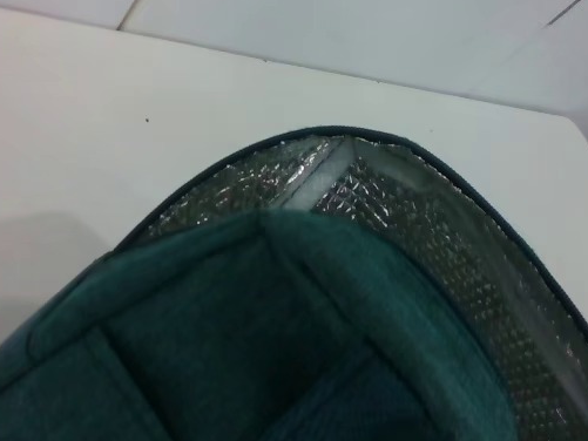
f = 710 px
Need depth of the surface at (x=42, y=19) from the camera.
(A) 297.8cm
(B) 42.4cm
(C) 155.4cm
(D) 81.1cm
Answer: B
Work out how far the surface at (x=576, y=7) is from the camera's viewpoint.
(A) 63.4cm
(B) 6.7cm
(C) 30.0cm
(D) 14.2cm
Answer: A
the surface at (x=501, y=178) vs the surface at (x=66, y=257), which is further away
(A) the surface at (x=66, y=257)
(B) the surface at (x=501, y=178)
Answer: B
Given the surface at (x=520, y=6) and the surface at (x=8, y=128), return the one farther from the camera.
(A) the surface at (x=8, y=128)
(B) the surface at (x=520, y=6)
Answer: B
